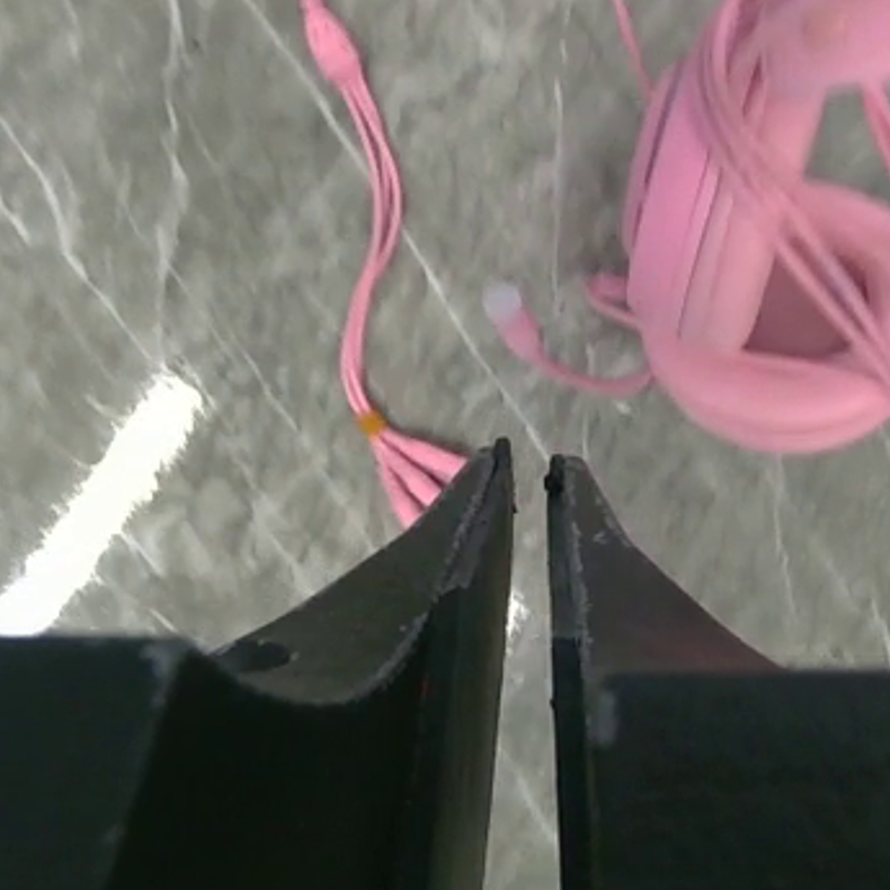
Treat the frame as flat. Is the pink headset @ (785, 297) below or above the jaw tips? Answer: Above
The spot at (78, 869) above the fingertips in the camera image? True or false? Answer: False
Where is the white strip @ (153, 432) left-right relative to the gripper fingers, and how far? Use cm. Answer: 15.0 centimetres to the left
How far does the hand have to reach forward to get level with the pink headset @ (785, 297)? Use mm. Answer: 122 millimetres
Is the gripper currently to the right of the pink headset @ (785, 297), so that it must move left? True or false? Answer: False
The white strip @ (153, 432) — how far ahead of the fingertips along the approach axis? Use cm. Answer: 13.1 centimetres
